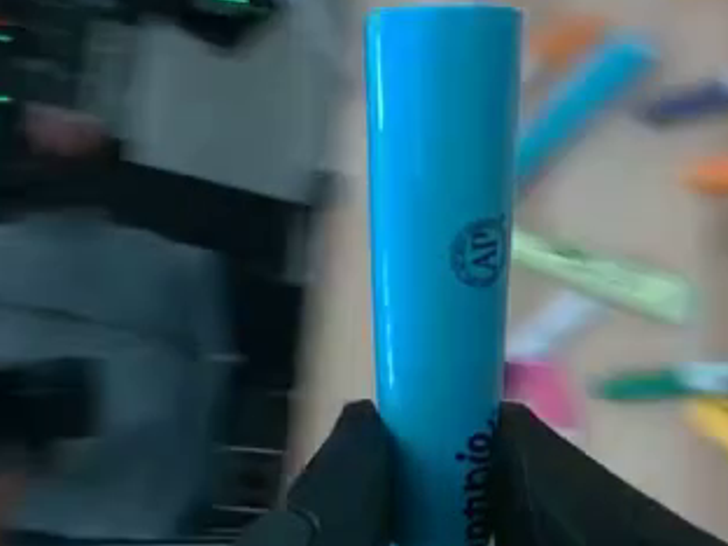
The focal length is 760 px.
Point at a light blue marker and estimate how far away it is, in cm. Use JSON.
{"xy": [442, 47], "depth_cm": 8.2}
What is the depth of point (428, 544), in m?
0.10
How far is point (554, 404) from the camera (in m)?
0.34
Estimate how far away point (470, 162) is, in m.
0.09
